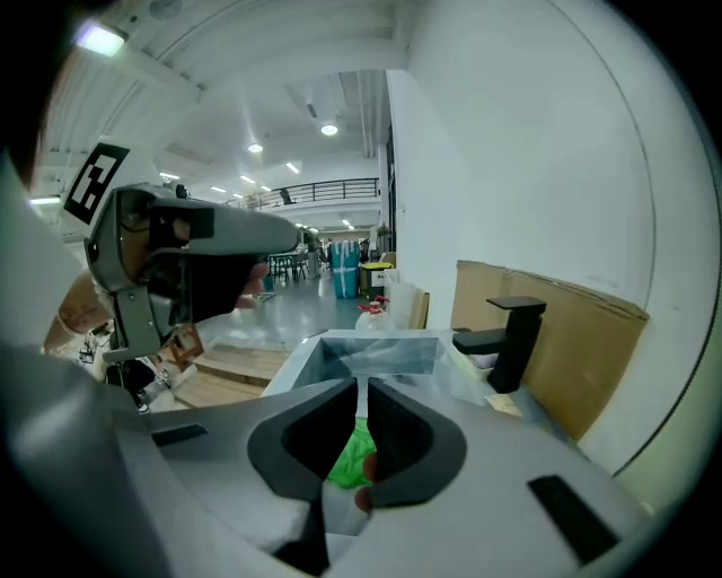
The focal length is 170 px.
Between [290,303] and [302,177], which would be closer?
[290,303]

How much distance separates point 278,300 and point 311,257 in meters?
1.99

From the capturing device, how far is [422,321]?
1.08 metres

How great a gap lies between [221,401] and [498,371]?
151.0 cm

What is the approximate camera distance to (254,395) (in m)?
0.96

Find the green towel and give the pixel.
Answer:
(352, 458)

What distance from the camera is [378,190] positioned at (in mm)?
5468

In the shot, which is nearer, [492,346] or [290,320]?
[492,346]

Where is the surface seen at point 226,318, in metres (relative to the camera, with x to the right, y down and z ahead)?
(-1.943, 0.372, 2.025)

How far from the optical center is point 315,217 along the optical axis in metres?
5.96

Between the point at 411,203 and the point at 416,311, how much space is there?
1.00 m

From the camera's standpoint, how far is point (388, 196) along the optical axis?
505.8 centimetres

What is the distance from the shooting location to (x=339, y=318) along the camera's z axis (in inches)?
79.55

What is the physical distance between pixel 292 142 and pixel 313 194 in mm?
1945

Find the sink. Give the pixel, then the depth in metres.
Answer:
[371,350], 0.470 metres

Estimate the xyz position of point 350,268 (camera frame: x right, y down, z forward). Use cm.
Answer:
(-19.0, -37.9, 258.3)

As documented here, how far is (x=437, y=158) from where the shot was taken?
0.76 m

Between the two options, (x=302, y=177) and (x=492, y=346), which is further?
(x=302, y=177)

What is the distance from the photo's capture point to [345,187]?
5650 millimetres
